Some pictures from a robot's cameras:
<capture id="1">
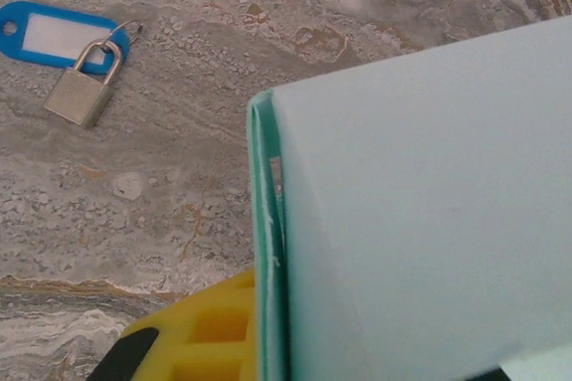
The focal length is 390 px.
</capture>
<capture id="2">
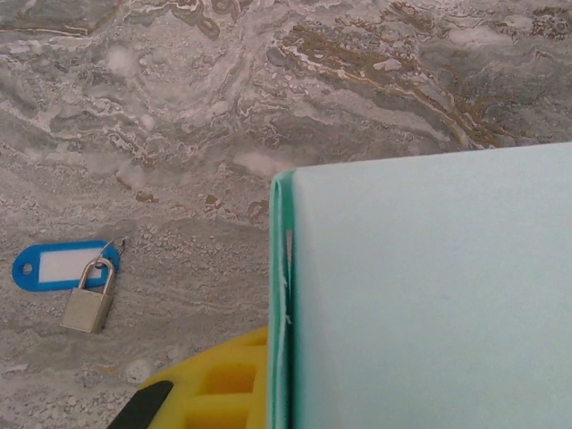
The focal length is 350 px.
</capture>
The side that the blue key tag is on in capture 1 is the left.
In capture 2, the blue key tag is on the left.
